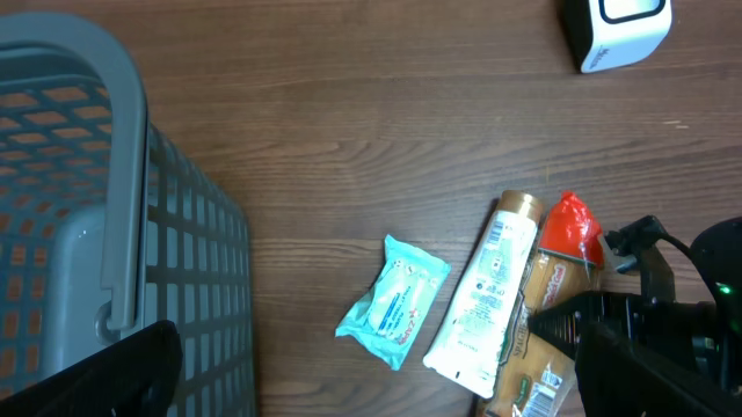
how about the orange-ended spaghetti pack, up or down from the gripper axis in the gripper cam? down
Along the approach axis only, how far from the fingertips to the orange-ended spaghetti pack in cm? Write numbers in words. nineteen centimetres
Is the gripper going to be short of the grey basket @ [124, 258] even after moving 9.5 centimetres in the direction it points? no
How big is the sideways gap from the hand to the orange-ended spaghetti pack, and which way in cm? Write numbers in words. right by sixteen centimetres
